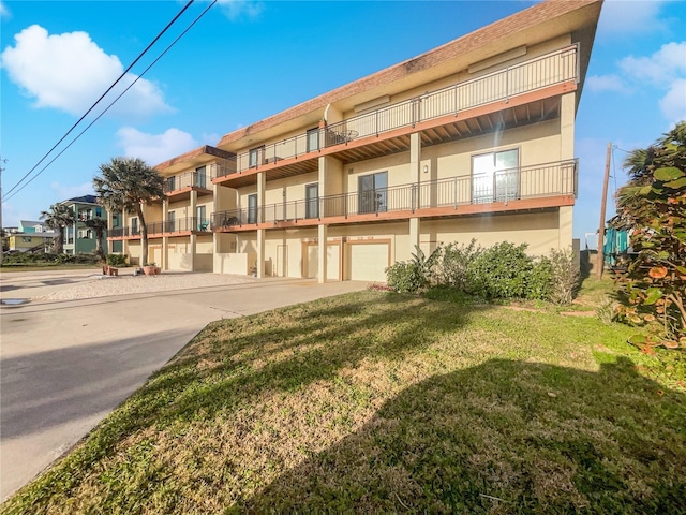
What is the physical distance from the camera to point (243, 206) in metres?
20.8

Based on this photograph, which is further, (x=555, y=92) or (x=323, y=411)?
(x=555, y=92)

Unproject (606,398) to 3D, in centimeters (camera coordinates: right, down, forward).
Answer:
(283, 152, 310)

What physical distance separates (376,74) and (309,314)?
12435mm

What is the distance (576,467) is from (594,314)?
651cm

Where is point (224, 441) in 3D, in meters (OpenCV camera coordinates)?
(-1.03, 1.61, 2.52)

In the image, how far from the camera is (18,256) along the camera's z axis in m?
34.7

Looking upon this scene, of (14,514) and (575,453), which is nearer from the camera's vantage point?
(14,514)

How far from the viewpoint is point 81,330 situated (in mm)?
6094

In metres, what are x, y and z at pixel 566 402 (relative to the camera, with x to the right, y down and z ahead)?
(2.34, 1.52, 3.02)

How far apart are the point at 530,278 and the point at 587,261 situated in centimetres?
1320

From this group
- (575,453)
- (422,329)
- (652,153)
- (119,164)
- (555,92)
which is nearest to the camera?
(575,453)

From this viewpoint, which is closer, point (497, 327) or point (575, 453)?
point (575, 453)

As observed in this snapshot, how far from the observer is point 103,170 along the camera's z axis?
21500 mm

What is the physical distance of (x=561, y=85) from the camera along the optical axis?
8.96 meters

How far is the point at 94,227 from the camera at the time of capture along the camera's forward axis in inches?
1395

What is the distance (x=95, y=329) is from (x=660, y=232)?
10134 mm

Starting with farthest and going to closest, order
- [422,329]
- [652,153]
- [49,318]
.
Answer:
1. [652,153]
2. [49,318]
3. [422,329]

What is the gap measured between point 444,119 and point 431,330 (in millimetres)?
8797

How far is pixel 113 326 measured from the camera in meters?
6.37

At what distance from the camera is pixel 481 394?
3.22m

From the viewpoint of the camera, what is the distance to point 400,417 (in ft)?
9.18

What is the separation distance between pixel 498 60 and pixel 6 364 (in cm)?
1586
